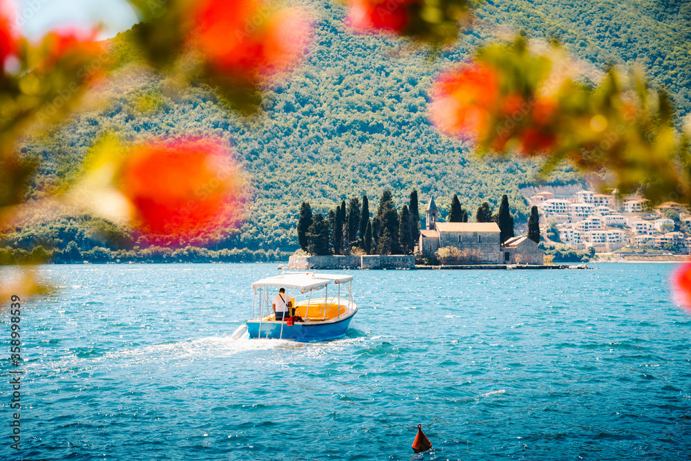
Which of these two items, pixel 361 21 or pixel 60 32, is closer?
pixel 60 32

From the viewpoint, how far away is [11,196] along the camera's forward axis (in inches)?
53.4

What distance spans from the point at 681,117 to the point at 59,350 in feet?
84.9

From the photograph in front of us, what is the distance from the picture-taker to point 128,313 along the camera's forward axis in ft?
131

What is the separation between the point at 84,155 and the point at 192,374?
59.4ft

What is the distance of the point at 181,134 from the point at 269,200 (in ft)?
14.2

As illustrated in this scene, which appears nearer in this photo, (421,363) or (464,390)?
(464,390)

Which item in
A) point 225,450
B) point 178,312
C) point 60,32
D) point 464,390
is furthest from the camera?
point 178,312

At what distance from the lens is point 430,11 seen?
5.22 ft

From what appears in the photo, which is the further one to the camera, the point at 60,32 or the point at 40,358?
the point at 40,358

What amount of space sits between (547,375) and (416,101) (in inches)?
710

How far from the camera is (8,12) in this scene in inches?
46.1

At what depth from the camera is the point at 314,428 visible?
13297 mm

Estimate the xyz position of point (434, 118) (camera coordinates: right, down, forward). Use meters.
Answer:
(0.26, -0.32, 1.61)

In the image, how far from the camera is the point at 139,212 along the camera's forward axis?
1308 millimetres

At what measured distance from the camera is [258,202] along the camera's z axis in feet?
10.4

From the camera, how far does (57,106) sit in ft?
4.38

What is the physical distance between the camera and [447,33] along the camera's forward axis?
164cm

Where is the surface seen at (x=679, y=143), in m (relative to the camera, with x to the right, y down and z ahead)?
(0.89, -0.23, 1.50)

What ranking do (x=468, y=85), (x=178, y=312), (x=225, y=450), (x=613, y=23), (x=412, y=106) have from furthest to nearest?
(x=178, y=312) > (x=225, y=450) > (x=613, y=23) > (x=412, y=106) > (x=468, y=85)

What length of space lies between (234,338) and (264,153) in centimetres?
2227

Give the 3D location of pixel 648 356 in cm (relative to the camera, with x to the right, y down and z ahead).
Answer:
(1212, 503, 2250)

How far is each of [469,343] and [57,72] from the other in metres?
25.5
